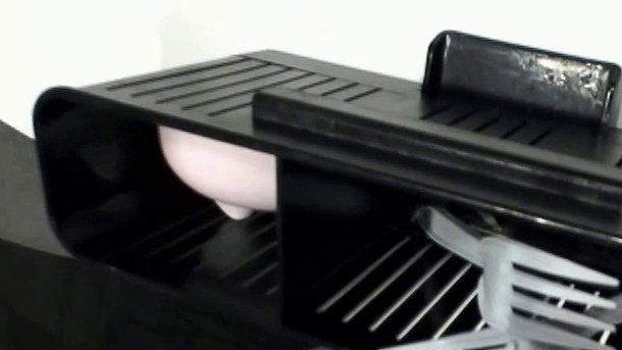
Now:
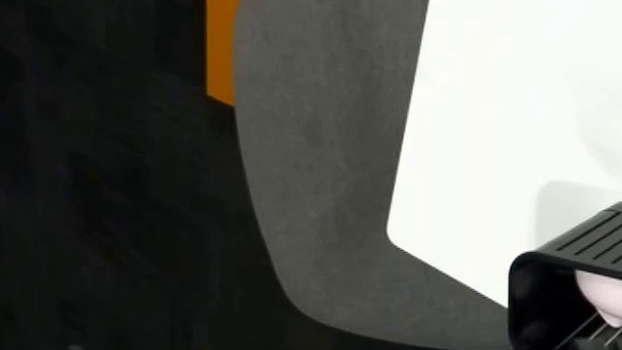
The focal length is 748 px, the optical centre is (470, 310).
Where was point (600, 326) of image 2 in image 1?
[222, 219]
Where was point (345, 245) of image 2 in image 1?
[18, 137]
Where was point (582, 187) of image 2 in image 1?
[217, 28]
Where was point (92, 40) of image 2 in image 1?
out of view
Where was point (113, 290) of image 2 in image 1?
out of view
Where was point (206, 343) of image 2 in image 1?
out of view
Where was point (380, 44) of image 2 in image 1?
out of view
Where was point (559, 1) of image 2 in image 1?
out of view
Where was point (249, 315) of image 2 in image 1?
out of view
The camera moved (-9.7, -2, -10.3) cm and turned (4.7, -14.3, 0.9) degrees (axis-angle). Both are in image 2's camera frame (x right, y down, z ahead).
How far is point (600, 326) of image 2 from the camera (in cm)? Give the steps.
Same point in image 1: (222, 219)
Lens distortion: small
With the camera's turn undone = (222, 219) rotated by (-4.7, 14.3, -0.9) degrees = (417, 286)
Disparity in x = 417 − 600 = -183 px
Pixels from centre = 417 − 470 = -53 px
Depth = (focal length × move right − pixels from centre × move ahead) ÷ disparity = (748 × (-9.7) − (-53) × (-10.3)) ÷ (-183) = (-7255.6 − 545.9) ÷ (-183) = -7801.5 ÷ (-183) = 42.6 cm
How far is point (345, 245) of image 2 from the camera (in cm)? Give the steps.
Same point in image 1: (18, 137)
Lens distortion: small
With the camera's turn undone = (18, 137) rotated by (-4.7, 14.3, -0.9) degrees = (246, 220)
Disparity in x = 246 − 345 = -99 px
Pixels from centre = 246 − 470 = -224 px
Depth = (focal length × move right − pixels from centre × move ahead) ÷ disparity = (748 × (-9.7) − (-224) × (-10.3)) ÷ (-99) = (-7255.6 − 2307.2) ÷ (-99) = -9562.8 ÷ (-99) = 96.6 cm
